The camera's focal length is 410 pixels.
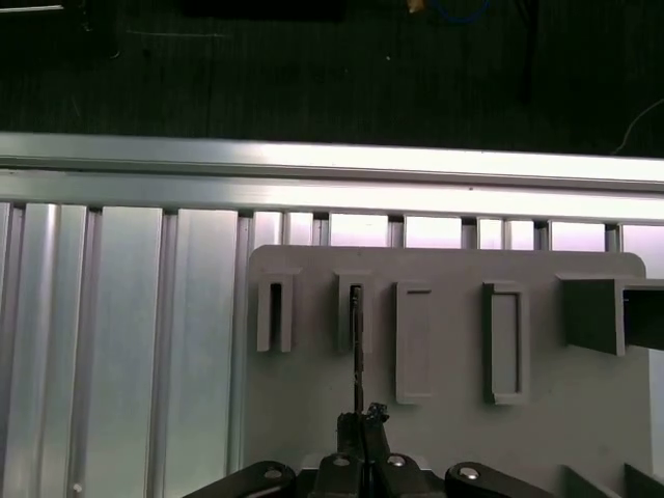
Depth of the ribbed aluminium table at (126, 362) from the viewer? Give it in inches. About 8.2 in.
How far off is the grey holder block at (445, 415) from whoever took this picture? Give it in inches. Around 8.1 in.
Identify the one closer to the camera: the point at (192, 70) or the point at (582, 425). The point at (582, 425) is the nearer one.
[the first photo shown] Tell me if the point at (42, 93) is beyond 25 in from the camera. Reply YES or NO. YES
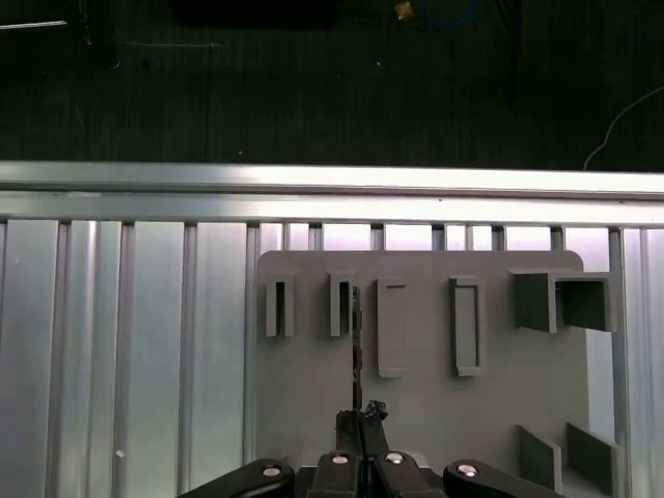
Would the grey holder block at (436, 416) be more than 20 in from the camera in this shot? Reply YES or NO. NO
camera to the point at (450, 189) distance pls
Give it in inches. Close to 10.5 in.
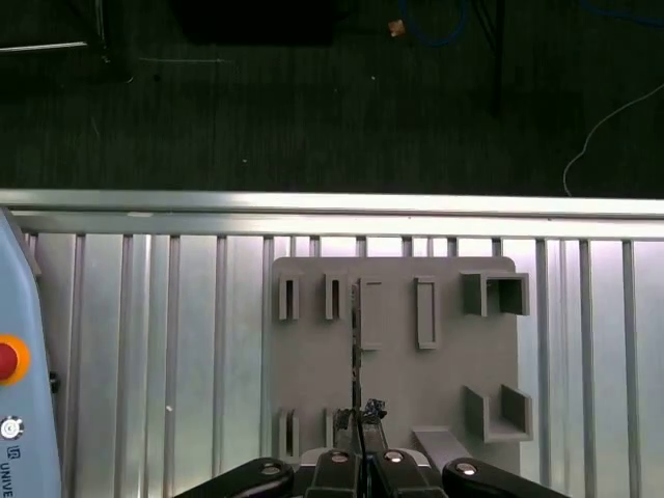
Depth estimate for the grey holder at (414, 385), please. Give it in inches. Roughly 13.5 in from the viewpoint.
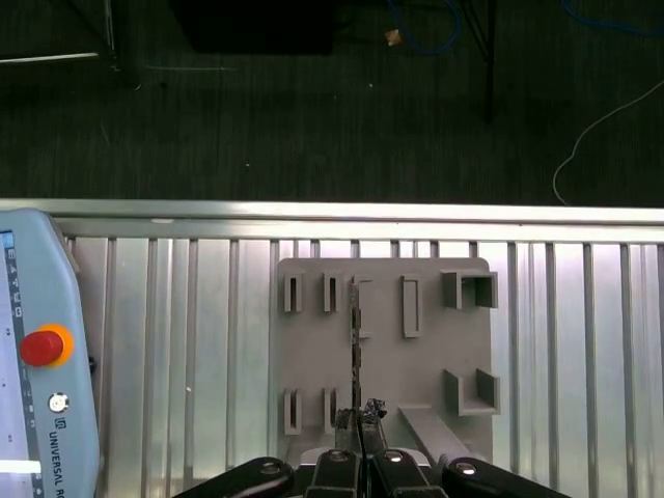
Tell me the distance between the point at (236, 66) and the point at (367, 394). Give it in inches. Around 45.2 in, point to point.
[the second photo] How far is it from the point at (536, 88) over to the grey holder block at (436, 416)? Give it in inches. It comes to 45.6 in.
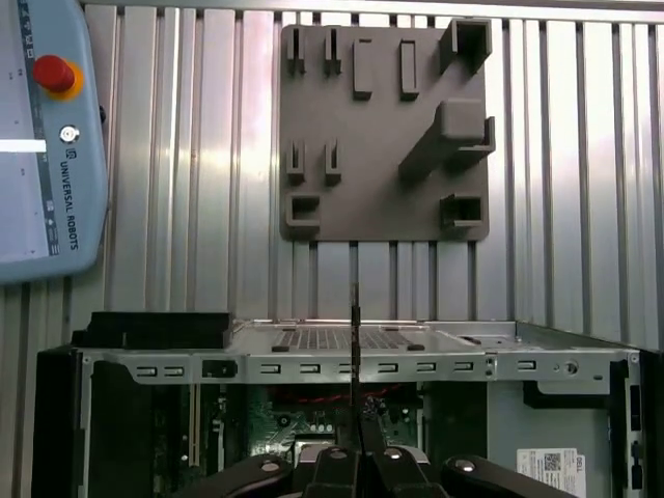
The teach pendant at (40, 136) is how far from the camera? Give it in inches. The depth is 14.5 in.
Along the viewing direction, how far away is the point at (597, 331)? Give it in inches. It's roughly 16.3 in from the lens.
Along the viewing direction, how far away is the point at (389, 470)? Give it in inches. About 4.3 in.
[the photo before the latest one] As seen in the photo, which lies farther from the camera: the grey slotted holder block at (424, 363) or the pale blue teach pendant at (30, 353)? The grey slotted holder block.
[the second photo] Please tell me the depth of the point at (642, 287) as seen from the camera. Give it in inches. It's about 10.6 in away.
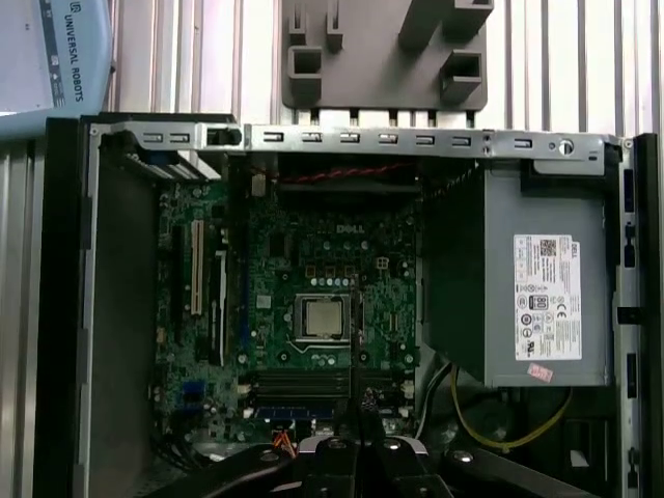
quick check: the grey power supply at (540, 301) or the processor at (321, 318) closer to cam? The grey power supply is in front.
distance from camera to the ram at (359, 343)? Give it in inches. Approximately 15.2 in.
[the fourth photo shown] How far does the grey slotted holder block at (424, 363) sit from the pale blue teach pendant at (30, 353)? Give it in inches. Around 13.5 in, point to point.
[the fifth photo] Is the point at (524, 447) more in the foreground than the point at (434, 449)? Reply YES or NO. YES
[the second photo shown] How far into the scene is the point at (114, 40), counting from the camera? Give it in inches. Somewhere near 43.0 in.
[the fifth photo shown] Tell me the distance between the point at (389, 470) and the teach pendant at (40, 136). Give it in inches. Close to 16.3 in.
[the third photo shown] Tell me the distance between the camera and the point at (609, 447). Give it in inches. About 13.8 in.
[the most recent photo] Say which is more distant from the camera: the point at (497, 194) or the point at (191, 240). I think the point at (191, 240).
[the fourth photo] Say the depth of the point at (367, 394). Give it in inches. Somewhere near 15.5 in.
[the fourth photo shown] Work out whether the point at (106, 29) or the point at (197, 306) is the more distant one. Looks like the point at (106, 29).
